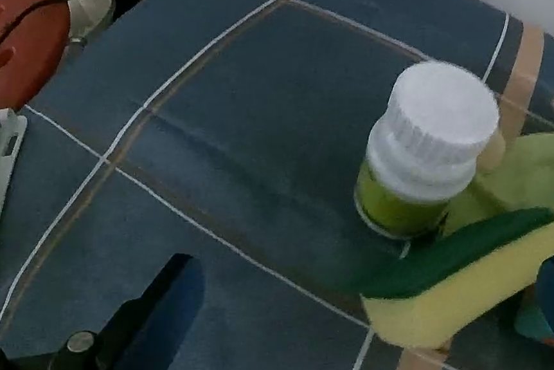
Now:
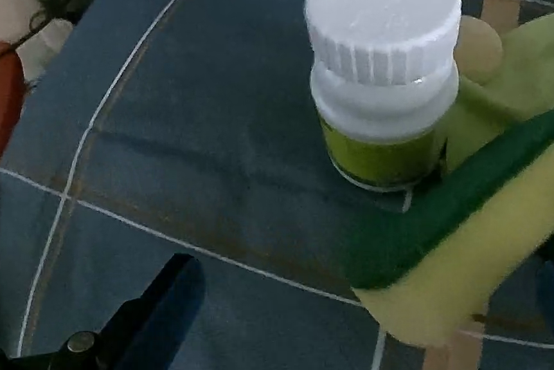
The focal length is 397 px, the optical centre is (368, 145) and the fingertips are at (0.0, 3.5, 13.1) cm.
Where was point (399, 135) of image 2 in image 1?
[423, 198]
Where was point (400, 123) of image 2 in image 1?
[428, 191]
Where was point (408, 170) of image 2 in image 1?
[414, 226]
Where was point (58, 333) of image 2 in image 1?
[63, 283]
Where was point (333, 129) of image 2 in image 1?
[376, 180]
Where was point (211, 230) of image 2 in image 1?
[239, 232]
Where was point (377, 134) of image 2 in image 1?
[409, 193]
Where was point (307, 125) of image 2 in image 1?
[338, 168]
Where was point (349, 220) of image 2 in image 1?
[356, 254]
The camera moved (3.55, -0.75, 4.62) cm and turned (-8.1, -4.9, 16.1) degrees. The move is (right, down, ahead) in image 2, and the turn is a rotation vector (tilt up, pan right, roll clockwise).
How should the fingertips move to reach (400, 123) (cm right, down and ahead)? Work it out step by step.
Same point in image 1: (428, 191)
Lens distortion: small
With the camera's turn undone = (428, 191) rotated by (8.1, 4.9, -16.1) degrees = (465, 112)
Parallax in x = 465 - 400 = 65 px
Pixels from centre = 465 - 368 = 97 px
Depth = (focal length × move right - pixels from centre × move ahead) / parallax = (397 × 3.55 - 97 × 4.62) / 65 = (1409.35 - 448.14) / 65 = 961.21 / 65 = 14.8 cm
Right of the camera = (x - centre x) × depth / focal length = (400 - 368) × 14.8 / 397 = 1.2 cm
Down from the camera = (y - centre y) × depth / focal length = (123 - 145) × 14.8 / 397 = -0.8 cm
Offset = (right, down, depth) - fingertips = (1.2, -0.8, 14.8) - (0.0, 3.5, 13.1) = (1.2, -4.3, 1.7) cm
Would closing now pinch that exact spot? no
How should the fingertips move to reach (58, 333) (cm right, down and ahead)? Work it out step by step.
Same point in image 1: (63, 283)
Lens distortion: too large to triangulate
Depth by eye ≈ 15.5 cm
Right of the camera ≈ -17.8 cm
Down from the camera ≈ 10.7 cm
Offset = (right, down, depth) - fingertips = (-17.8, 10.7, 15.5) - (0.0, 3.5, 13.1) = (-17.8, 7.2, 2.4) cm
Would closing now pinch that exact spot? no
